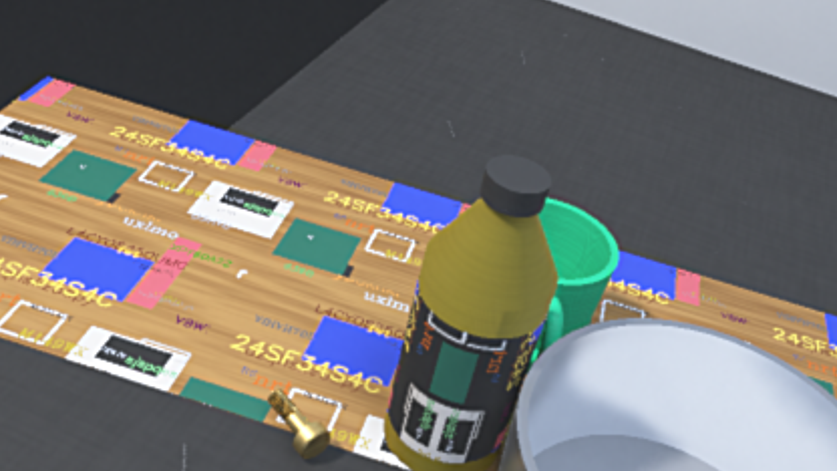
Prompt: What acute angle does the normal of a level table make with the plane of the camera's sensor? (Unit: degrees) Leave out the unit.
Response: 36

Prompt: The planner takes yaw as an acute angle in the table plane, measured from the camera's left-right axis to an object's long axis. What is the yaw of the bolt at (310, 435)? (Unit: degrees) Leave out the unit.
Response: 51

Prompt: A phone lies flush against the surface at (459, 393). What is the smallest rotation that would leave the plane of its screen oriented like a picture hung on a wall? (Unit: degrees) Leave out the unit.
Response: 0

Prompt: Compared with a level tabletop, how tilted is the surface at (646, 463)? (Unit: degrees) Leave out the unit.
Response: 0

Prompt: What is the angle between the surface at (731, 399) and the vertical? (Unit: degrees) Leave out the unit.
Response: 3

